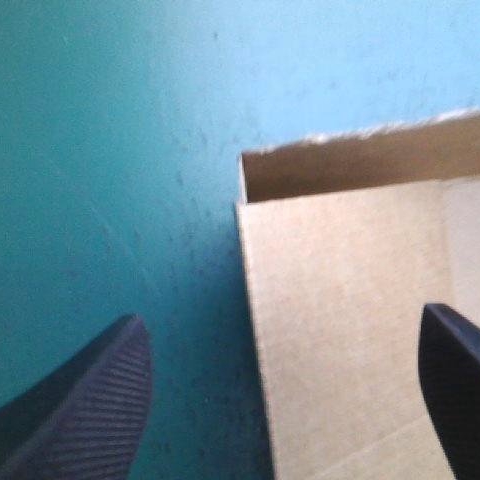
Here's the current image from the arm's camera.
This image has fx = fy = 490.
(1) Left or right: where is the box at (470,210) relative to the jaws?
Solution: right
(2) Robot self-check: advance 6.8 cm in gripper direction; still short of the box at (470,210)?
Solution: Yes
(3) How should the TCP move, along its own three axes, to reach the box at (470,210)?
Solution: Right: 10.7 cm, down: 2.4 cm and forward: 15.9 cm
